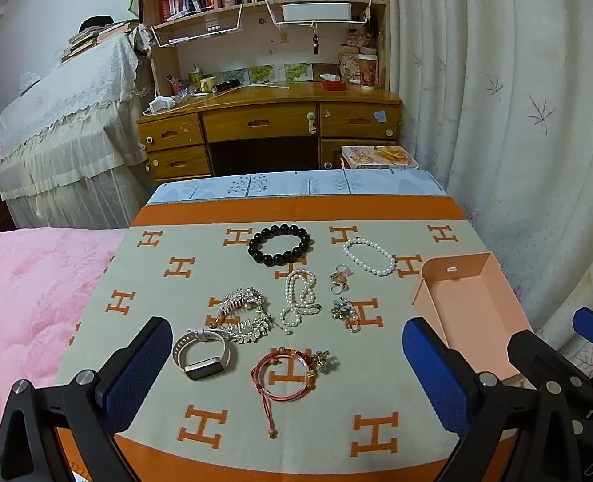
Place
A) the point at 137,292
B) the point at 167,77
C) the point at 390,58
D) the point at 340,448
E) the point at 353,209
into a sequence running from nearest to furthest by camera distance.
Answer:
the point at 340,448 → the point at 137,292 → the point at 353,209 → the point at 390,58 → the point at 167,77

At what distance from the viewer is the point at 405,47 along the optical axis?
834 mm

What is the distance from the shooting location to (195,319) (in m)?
0.325

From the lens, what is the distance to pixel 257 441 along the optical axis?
21.1 centimetres

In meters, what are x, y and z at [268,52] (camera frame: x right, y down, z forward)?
(-0.150, -1.073, 1.277)

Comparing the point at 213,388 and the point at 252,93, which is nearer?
the point at 213,388

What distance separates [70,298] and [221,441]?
58.1 centimetres

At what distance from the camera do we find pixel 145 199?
1.279 metres

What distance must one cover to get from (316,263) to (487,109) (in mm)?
546

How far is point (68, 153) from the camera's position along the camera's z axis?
1025mm

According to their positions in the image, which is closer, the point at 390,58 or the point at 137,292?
the point at 137,292

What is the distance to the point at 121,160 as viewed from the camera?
1099 millimetres

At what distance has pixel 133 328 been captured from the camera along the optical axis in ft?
1.018

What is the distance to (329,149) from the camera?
3.654 feet

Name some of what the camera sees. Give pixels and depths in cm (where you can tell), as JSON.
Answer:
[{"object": "white pearl bracelet", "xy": [369, 256]}, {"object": "pink blanket", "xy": [7, 305]}, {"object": "pearl necklace", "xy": [299, 300]}, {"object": "wooden desk", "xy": [269, 119], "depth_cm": 104.6}, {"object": "black bead bracelet", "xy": [280, 244]}, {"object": "white watch", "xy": [204, 355], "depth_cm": 28.6}]

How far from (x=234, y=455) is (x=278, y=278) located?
23.6cm

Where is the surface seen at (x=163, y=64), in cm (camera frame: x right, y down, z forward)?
(-71.5, -97.4, 113.4)

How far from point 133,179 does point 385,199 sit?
1234 mm
